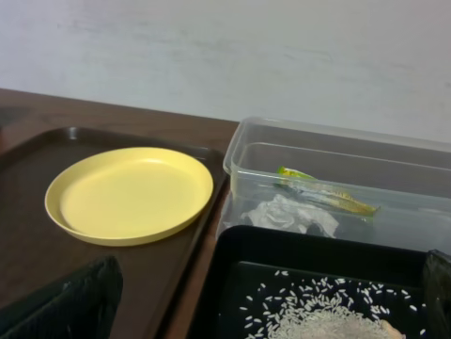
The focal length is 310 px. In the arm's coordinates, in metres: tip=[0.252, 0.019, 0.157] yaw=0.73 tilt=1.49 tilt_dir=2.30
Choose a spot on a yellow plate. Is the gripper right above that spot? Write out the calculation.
Yellow plate: pixel (131, 194)
Going straight down, the gripper lands: below the image
Gap right in the image ≈ -0.157 m
Gap up in the image ≈ 0.246 m
Image right, in the arm's axes = (cos(yaw), sin(yaw)) = (cos(0.73), sin(0.73)) = (0.745, 0.667)
Image up, in the arm's axes = (-sin(yaw), cos(yaw)) = (-0.667, 0.745)
Move = gap right · image right + gap up · image up = -0.157 · (0.745, 0.667) + 0.246 · (-0.667, 0.745) = (-0.281, 0.079) m
Target = tip + move = (0.252, 0.019) + (-0.281, 0.079) = (-0.029, 0.098) m
Length of the move = √((-0.281)² + 0.079²) = 0.292 m
Lined up (within 0.02 m)? 0.292 ≥ 0.02, so no
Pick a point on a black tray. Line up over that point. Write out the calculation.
Black tray: pixel (24, 252)
Going straight down, the gripper lands: below the image
Gap right in the image ≈ -0.221 m
Gap up in the image ≈ 0.146 m
Image right, in the arm's axes = (cos(yaw), sin(yaw)) = (cos(0.73), sin(0.73)) = (0.745, 0.667)
Image up, in the arm's axes = (-sin(yaw), cos(yaw)) = (-0.667, 0.745)
Move = gap right · image right + gap up · image up = -0.221 · (0.745, 0.667) + 0.146 · (-0.667, 0.745) = (-0.262, -0.039) m
Target = tip + move = (0.252, 0.019) + (-0.262, -0.039) = (-0.010, -0.020) m
Length of the move = √((-0.262)² + (-0.039)²) = 0.265 m
Lined up already (within 0.02 m)? 0.265 ≥ 0.02, so no
